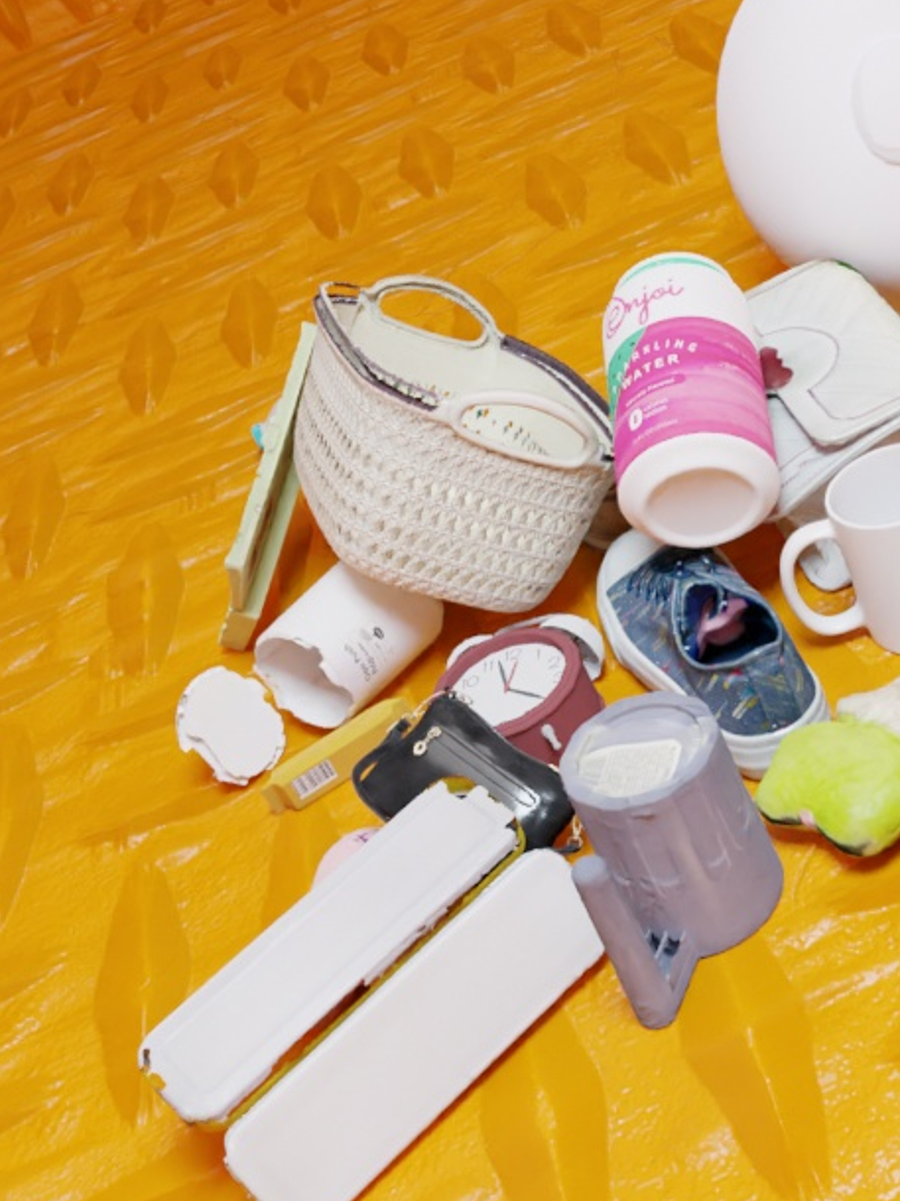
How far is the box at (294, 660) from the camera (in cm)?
109.1
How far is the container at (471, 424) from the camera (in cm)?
111.0
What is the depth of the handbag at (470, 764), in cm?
94.1
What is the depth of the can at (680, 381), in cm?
101.9
